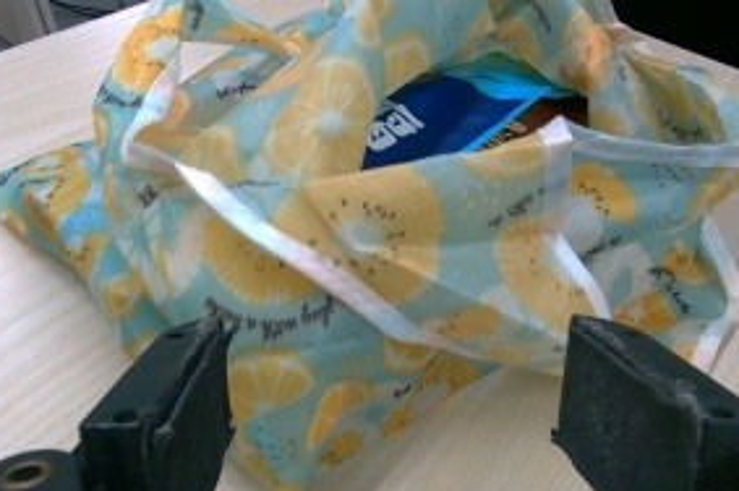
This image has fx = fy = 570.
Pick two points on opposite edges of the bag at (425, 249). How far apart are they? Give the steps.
True size: about 33.4 cm
Opposite edges: (45, 249), (724, 249)
Size in the image = 724 - 45 = 679 px
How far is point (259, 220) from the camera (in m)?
0.155
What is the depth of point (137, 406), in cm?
7.1
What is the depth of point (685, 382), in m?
0.076
